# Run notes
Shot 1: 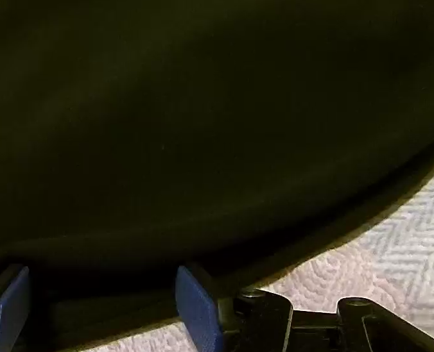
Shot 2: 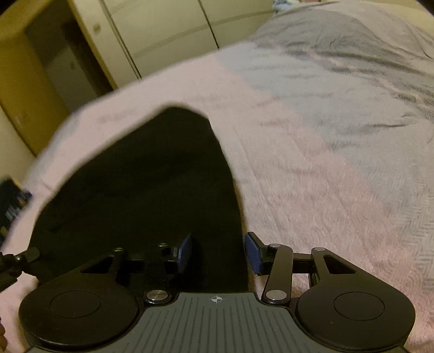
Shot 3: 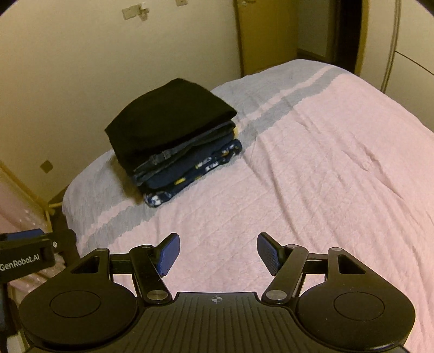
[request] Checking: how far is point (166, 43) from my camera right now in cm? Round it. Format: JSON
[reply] {"value_cm": 115}
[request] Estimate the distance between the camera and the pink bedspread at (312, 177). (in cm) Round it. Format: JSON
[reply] {"value_cm": 50}
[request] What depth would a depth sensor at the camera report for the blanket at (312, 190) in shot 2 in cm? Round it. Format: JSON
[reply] {"value_cm": 19}
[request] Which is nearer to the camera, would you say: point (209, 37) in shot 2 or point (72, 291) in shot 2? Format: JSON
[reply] {"value": "point (72, 291) in shot 2"}
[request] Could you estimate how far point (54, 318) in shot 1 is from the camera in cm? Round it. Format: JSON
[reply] {"value_cm": 15}
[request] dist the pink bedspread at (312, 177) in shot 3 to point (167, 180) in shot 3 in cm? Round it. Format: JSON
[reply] {"value_cm": 37}
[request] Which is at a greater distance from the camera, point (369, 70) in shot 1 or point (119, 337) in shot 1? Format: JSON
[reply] {"value": "point (369, 70) in shot 1"}
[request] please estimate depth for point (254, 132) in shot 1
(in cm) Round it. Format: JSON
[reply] {"value_cm": 18}
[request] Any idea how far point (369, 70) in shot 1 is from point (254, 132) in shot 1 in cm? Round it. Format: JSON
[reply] {"value_cm": 6}
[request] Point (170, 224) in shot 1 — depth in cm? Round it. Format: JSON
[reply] {"value_cm": 16}
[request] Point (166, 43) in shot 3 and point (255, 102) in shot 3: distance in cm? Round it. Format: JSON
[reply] {"value_cm": 99}
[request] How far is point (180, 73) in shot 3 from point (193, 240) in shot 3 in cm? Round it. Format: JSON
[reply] {"value_cm": 142}
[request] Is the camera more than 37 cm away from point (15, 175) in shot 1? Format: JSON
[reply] {"value": false}
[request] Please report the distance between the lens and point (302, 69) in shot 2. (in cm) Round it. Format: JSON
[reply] {"value_cm": 45}
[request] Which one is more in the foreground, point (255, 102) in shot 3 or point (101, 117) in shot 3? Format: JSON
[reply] {"value": "point (255, 102) in shot 3"}
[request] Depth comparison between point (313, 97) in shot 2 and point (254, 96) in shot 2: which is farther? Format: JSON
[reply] {"value": "point (254, 96) in shot 2"}
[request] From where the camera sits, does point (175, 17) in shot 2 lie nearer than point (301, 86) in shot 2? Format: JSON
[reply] {"value": false}
